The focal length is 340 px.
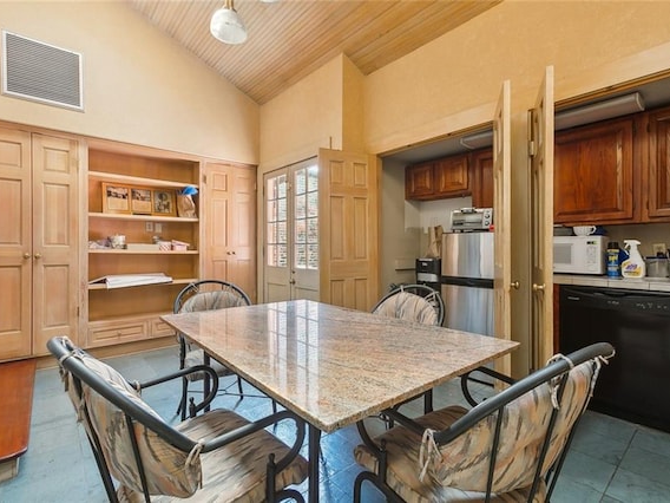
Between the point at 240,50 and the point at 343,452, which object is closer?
the point at 343,452

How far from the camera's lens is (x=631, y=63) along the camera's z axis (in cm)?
208

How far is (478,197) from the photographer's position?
12.0 ft

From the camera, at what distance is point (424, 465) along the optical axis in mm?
799

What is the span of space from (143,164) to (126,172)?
0.72 feet

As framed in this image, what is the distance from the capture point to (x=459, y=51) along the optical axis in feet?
9.58

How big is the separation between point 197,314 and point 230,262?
8.36ft

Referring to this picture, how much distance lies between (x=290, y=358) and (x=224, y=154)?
3.78m

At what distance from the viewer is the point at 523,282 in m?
2.63

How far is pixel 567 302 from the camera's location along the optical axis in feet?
8.55

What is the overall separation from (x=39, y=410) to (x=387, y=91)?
4055 millimetres

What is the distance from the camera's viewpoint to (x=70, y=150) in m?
3.38

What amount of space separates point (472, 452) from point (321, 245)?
272cm

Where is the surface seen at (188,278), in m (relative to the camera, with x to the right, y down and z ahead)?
(-1.94, 0.35, 4.44)

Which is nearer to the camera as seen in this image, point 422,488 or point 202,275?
point 422,488

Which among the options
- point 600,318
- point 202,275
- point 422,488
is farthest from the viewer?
point 202,275

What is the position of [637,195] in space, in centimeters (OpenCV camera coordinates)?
(227, -42, 259)

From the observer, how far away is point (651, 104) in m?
2.50

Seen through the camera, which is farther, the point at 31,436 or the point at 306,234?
the point at 306,234

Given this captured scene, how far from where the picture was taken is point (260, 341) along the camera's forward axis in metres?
1.44

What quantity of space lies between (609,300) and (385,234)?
217 centimetres

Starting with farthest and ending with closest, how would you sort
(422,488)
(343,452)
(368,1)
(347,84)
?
(347,84) → (368,1) → (343,452) → (422,488)

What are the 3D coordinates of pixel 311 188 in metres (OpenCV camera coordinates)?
(-0.26, -0.71, 3.79)
